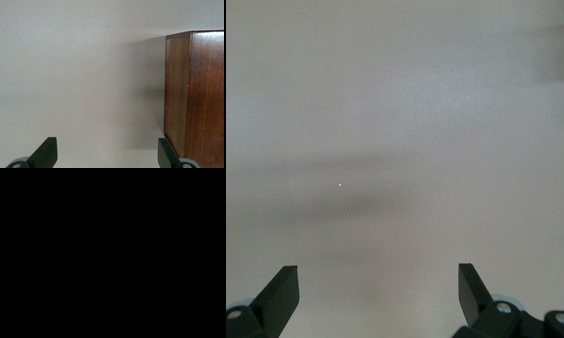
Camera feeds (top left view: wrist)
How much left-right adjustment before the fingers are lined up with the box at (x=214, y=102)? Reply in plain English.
Lining my fingers up with the box at (x=214, y=102) takes a sideways move of 22.4 cm right.
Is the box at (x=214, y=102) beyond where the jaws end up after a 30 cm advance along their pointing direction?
Nope.
